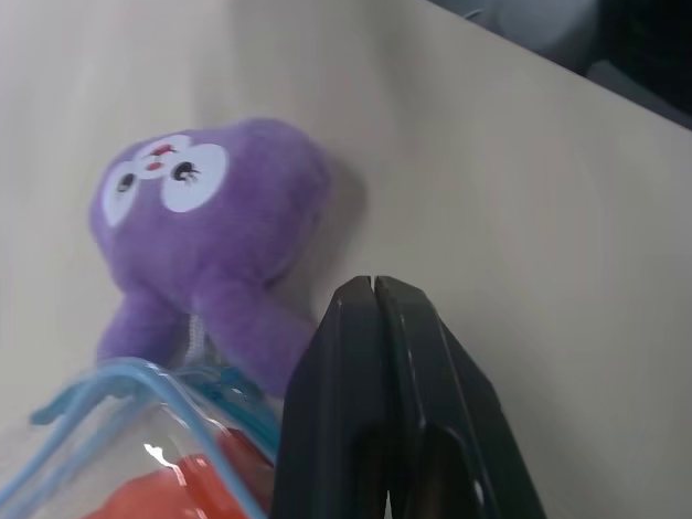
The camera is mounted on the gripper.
camera-to-pixel (158, 342) distance (m):
0.15
farther from lens, pixel (293, 426) or pixel (423, 107):
pixel (423, 107)
distance camera to pixel (316, 152) (m):
0.16
point-to-point distance pixel (267, 404)–pixel (188, 275) (m):
0.05
pixel (267, 404) depth (from camera) (m):
0.14
pixel (204, 192) z distance from camera (m):
0.14
